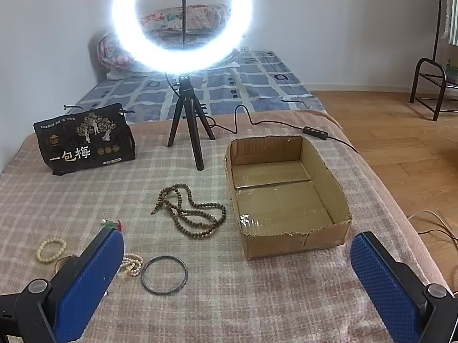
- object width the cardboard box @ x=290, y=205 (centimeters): 19
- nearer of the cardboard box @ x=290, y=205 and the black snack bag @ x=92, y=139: cardboard box
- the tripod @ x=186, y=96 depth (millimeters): 584
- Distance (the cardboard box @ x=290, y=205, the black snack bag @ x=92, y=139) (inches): 18
